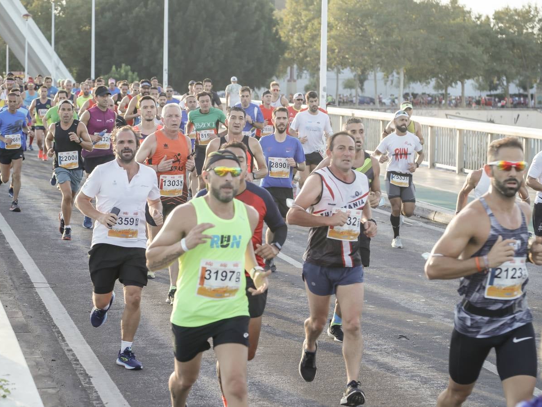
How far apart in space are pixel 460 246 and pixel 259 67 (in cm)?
7210

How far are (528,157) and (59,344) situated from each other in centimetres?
1295

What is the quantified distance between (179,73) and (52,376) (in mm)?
64826

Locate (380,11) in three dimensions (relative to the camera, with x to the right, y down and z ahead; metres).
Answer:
(8.85, -15.55, 79.32)

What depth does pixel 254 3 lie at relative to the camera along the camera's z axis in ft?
245

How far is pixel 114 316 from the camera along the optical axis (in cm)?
935

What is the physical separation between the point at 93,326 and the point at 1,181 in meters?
10.7

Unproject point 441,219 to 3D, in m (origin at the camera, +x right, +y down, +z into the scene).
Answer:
(2.87, 0.27, 16.41)

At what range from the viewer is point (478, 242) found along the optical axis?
5271mm

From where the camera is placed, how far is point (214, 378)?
24.3 feet

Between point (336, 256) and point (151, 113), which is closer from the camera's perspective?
point (336, 256)

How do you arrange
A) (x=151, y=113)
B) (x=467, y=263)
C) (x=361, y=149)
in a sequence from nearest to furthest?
(x=467, y=263) < (x=361, y=149) < (x=151, y=113)

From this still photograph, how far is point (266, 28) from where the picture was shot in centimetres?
7687

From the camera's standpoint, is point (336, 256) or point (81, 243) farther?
point (81, 243)

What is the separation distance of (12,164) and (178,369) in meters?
12.0

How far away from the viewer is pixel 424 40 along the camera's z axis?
7802cm

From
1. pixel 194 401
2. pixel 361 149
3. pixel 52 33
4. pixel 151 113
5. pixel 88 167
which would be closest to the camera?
pixel 194 401

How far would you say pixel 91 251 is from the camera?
26.1ft

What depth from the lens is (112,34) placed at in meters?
72.9

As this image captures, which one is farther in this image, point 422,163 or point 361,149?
point 422,163

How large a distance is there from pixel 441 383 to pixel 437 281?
13.7 ft

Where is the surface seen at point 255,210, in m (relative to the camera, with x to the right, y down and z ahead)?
(-0.10, 0.04, 6.09)

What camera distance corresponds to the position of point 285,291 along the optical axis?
10.6 meters
